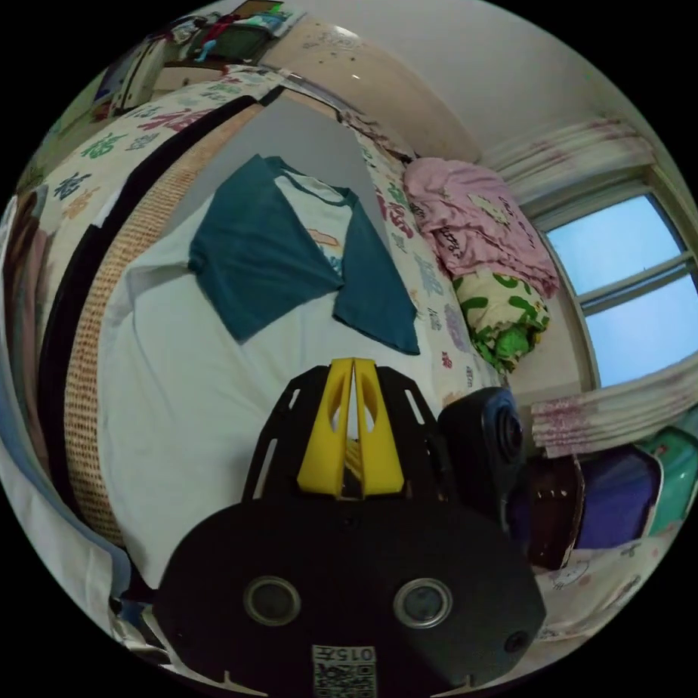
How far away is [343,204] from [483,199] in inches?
32.30

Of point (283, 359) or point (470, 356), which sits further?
point (470, 356)

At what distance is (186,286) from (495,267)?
908 millimetres

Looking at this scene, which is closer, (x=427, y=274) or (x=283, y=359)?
(x=283, y=359)

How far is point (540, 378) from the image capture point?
0.842 meters

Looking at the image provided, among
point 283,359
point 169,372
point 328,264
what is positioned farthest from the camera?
point 328,264

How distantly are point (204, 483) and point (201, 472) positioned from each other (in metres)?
0.011

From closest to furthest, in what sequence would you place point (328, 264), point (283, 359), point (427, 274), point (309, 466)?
1. point (309, 466)
2. point (283, 359)
3. point (328, 264)
4. point (427, 274)

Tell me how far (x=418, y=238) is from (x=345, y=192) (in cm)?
33.5

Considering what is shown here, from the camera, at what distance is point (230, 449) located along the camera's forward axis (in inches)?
6.44

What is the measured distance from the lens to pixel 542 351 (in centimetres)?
85.9

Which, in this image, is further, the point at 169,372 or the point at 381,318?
the point at 381,318

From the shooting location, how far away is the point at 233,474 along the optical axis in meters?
0.157

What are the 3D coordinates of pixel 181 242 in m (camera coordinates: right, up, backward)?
(-0.189, 0.122, -0.176)

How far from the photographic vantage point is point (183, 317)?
0.174 meters

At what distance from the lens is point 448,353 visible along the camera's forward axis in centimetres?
51.2

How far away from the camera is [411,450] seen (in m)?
0.068

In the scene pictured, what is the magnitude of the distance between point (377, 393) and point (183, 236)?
26.8cm

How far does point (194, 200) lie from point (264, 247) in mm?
133

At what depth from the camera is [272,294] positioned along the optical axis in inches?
9.49

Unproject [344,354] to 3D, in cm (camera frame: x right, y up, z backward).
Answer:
(-0.6, -0.8, -28.7)

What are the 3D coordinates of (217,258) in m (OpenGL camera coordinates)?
(-0.151, 0.105, -0.204)

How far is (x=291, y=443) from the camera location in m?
0.071
